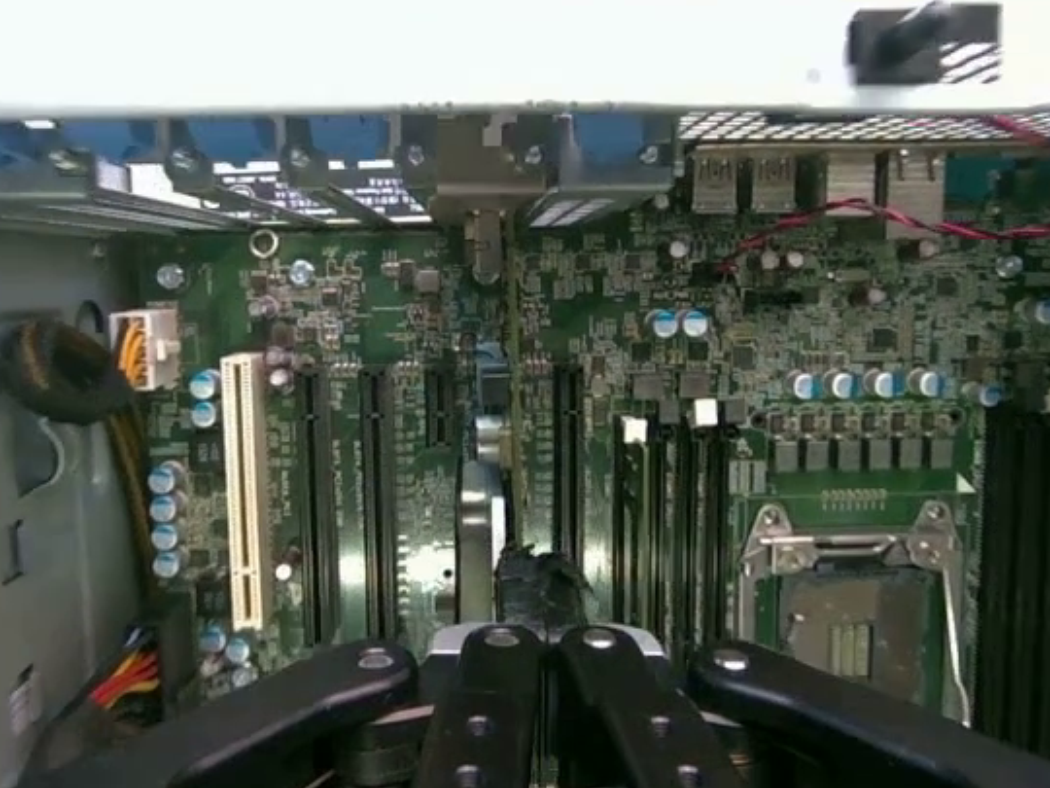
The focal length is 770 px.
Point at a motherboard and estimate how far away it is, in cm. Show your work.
Pixel: (722, 399)
Opposite edges: (147, 414), (983, 440)
Size in pixels = sqrt((983 - 147)^2 + (440 - 414)^2) = 836 px
Real size: about 27.4 cm
Distance = focal length * real size / size in pixels = 770 * 27.4 / 836 = 25.2 cm
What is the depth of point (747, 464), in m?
0.251
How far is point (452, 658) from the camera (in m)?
0.106
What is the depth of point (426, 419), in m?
0.246
